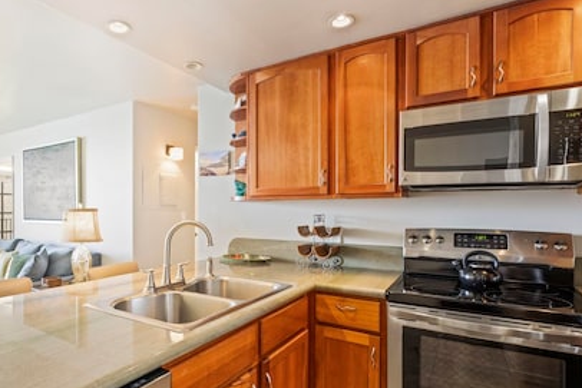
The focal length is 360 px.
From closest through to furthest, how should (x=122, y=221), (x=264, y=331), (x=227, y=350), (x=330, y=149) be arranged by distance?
(x=227, y=350), (x=264, y=331), (x=330, y=149), (x=122, y=221)

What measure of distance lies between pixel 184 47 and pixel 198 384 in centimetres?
186

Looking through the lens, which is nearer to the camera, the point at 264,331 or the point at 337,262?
the point at 264,331

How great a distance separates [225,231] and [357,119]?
1.36m

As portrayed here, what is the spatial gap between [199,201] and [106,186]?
5.75 ft

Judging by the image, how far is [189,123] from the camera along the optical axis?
473 centimetres

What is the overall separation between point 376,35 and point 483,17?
493mm

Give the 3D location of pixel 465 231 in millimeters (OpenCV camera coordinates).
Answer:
(901, 210, 2130)

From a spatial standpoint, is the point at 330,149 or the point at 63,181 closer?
the point at 330,149

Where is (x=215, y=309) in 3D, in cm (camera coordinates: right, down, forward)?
(-33, 50, 151)

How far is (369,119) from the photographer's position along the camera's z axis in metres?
2.20

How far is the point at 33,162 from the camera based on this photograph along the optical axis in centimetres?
462

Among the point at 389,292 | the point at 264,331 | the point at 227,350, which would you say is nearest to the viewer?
the point at 227,350

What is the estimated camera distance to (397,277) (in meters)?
2.17

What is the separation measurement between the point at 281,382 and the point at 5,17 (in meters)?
2.66

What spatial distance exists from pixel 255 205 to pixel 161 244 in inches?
78.4

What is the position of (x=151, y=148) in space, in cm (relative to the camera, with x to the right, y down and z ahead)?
(-168, -54, 409)

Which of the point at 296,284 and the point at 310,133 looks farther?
the point at 310,133

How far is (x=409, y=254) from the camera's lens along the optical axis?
221cm

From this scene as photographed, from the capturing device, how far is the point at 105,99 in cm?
378

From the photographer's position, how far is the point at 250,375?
1360 millimetres

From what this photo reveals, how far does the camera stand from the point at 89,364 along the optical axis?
0.79 metres

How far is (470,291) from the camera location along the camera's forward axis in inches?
72.1
